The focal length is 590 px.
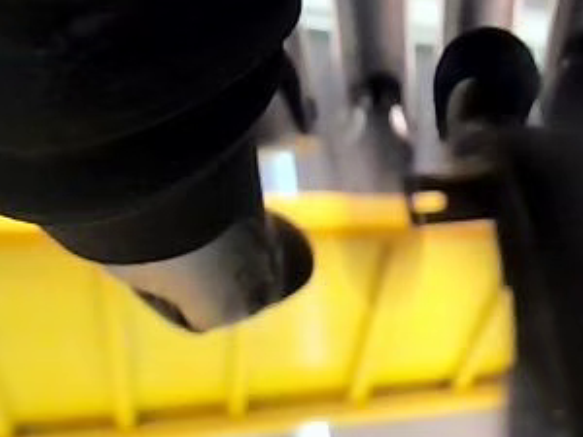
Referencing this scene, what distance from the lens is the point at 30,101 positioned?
0.170 feet

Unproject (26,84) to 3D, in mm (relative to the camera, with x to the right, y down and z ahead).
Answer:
(-21, -11, 51)

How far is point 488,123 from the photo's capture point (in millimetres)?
107

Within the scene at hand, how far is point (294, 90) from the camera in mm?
152

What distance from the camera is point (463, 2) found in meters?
0.119

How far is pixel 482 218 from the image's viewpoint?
0.073m

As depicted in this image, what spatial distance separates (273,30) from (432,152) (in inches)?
5.34

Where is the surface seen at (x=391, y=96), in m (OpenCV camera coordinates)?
(0.026, -0.032, 0.148)

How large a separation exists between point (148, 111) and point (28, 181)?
0.014 metres

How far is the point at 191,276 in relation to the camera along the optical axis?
3.72 inches

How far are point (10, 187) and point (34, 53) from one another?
0.018 m

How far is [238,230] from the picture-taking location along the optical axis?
0.306 ft

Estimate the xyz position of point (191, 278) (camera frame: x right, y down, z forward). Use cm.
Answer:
(-1.5, 0.9, 9.5)

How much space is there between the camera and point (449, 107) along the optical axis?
0.384ft

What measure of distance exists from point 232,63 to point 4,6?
20 millimetres

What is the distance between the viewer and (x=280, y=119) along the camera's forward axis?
0.117m
